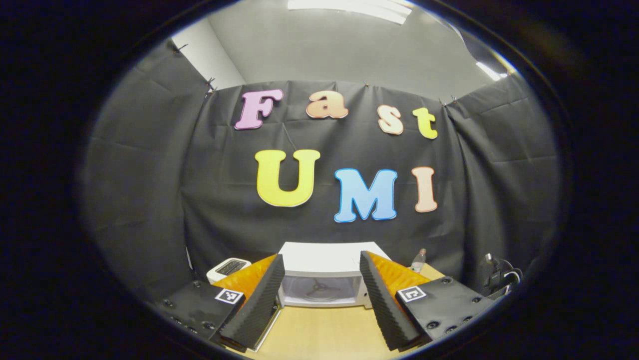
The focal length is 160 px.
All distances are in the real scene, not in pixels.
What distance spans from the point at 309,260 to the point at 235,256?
509 millimetres

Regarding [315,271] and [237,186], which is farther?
[237,186]

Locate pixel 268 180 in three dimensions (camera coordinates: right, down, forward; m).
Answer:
(-0.263, -0.014, 0.790)

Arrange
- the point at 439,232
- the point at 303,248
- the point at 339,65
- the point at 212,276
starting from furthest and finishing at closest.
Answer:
1. the point at 339,65
2. the point at 439,232
3. the point at 303,248
4. the point at 212,276

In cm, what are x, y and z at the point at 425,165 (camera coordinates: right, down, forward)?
(67.0, -12.5, 85.1)

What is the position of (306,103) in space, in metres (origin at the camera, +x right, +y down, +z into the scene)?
(-0.080, -0.559, 0.886)

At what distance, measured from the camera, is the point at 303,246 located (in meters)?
0.634

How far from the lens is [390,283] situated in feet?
0.267

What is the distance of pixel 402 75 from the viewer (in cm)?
157.1

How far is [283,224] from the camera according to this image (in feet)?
2.495

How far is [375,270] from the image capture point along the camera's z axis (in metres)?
0.105

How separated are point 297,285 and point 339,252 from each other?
0.294 m

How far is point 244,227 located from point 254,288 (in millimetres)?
766

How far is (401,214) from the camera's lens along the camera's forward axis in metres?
0.800

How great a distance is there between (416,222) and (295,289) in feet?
2.509

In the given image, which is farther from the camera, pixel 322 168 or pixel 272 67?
pixel 272 67

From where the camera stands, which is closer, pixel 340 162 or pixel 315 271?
pixel 315 271

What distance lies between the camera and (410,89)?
71.59 inches

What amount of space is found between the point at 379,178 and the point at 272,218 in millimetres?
610

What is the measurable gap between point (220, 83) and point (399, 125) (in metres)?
2.185

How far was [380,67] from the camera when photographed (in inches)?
60.90

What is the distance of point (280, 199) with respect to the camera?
77.6 cm

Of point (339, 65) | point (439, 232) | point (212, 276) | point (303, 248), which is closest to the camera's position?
point (212, 276)
